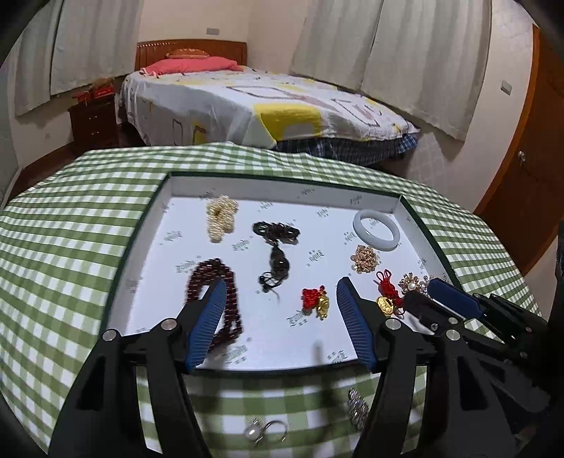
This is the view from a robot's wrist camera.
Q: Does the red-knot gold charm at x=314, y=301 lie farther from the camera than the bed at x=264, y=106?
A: no
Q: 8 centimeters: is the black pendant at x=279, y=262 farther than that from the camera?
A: yes
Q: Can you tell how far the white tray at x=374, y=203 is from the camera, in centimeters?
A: 29.9 centimeters
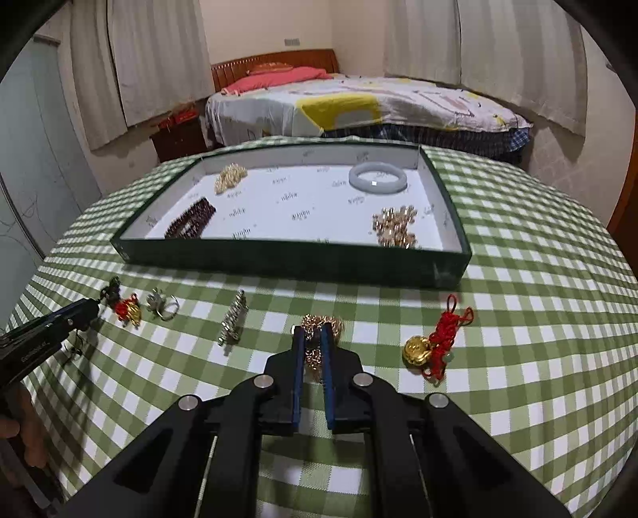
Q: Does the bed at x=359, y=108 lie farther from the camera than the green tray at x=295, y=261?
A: yes
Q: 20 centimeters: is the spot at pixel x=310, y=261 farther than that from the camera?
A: no
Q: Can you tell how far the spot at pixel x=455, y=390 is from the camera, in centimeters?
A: 10.7 centimeters
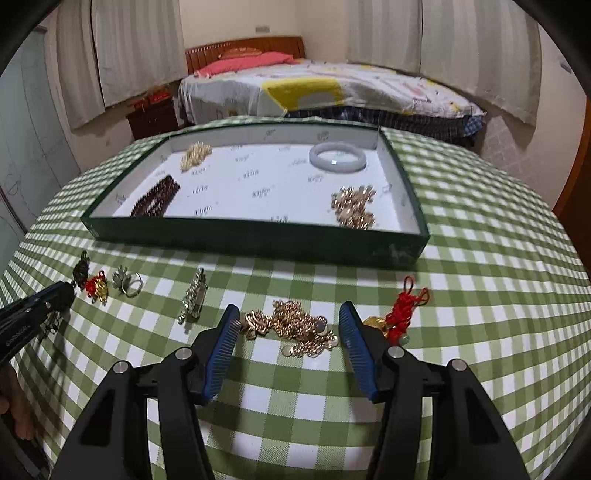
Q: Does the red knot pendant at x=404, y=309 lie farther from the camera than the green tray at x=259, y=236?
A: no
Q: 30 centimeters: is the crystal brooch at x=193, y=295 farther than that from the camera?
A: no
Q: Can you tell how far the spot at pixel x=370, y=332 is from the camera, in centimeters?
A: 8.9 centimeters
